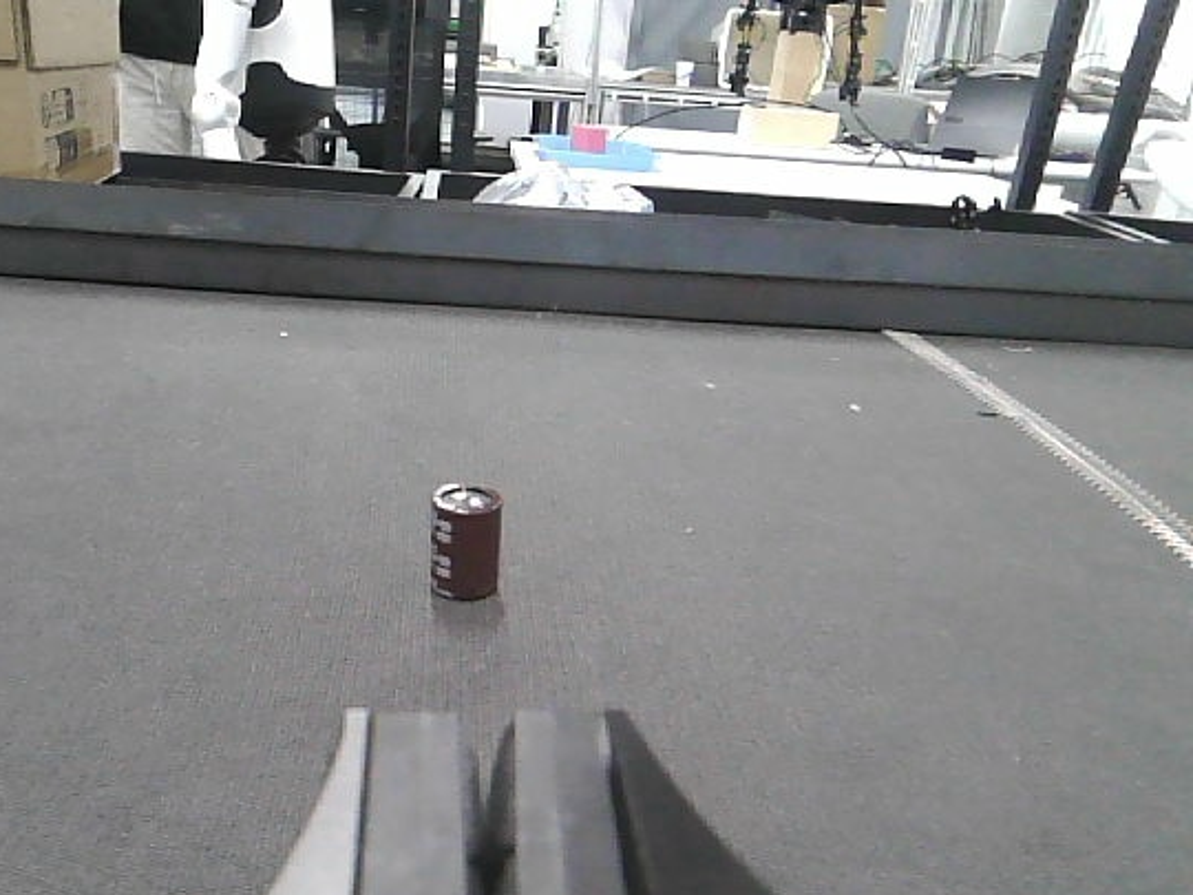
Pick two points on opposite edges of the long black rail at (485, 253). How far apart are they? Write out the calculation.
True size ≈ 7.7 cm
Endpoints: (483, 305), (488, 207)
Size in pixels = √((488 − 483)² + (305 − 207)²) = 98 px
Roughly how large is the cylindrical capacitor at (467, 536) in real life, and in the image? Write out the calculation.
True size ≈ 4.7 cm
Endpoints: (467, 487), (467, 599)
Size in pixels = 599 − 487 = 112 px
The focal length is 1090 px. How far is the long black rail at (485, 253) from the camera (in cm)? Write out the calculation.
Distance = focal length × true size ÷ size in pixels = 1090 × 7.7 ÷ 98 = 85.6 cm
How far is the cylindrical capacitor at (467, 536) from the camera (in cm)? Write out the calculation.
Distance = focal length × true size ÷ size in pixels = 1090 × 4.7 ÷ 112 = 45.7 cm
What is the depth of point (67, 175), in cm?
97.9
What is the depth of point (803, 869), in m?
0.328
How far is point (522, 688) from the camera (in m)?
0.404
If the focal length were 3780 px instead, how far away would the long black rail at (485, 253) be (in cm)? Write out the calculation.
Distance = focal length × true size ÷ size in pixels = 3780 × 7.7 ÷ 98 = 297.0 cm
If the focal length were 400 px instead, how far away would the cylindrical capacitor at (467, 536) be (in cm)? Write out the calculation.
Distance = focal length × true size ÷ size in pixels = 400 × 4.7 ÷ 112 = 16.8 cm
